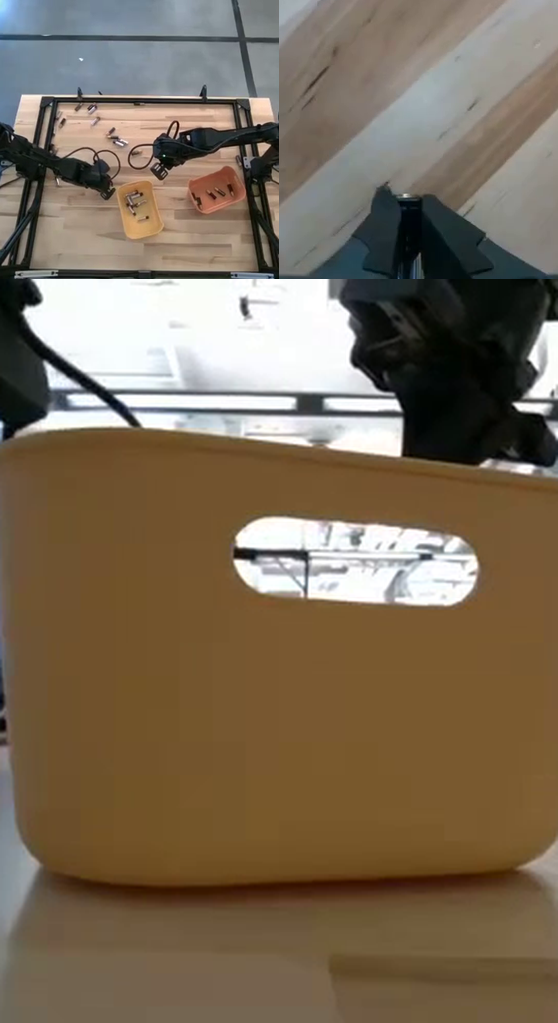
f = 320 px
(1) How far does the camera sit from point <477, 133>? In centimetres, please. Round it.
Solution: Around 10 cm
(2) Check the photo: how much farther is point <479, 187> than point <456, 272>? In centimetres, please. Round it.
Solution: Around 4 cm
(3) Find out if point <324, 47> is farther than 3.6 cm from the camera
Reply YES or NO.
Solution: YES
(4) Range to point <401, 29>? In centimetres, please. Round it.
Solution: Around 10 cm
